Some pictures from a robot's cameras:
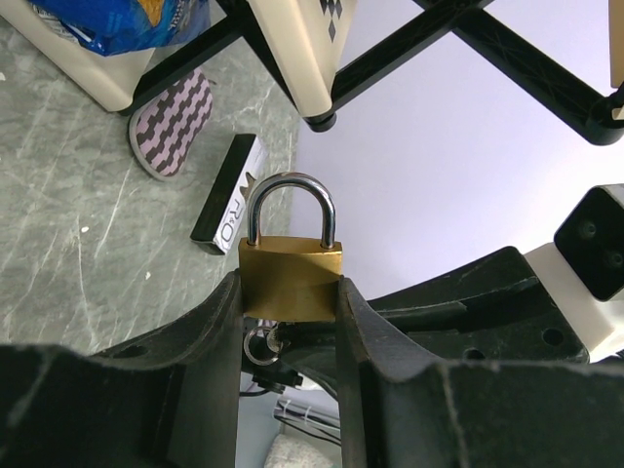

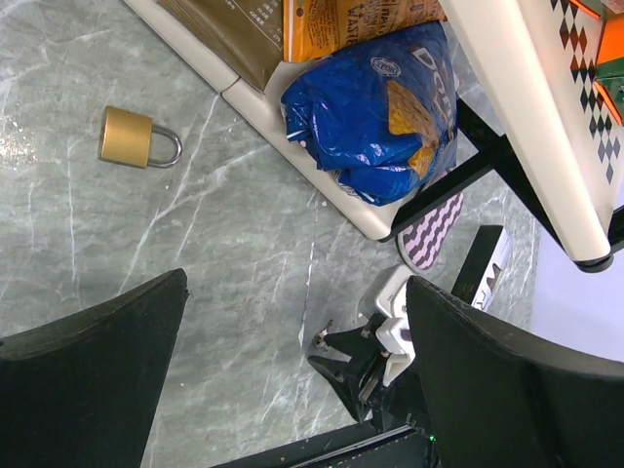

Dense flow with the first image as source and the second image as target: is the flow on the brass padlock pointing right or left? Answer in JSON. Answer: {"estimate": "left"}
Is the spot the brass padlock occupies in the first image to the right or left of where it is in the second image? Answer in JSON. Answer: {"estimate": "right"}
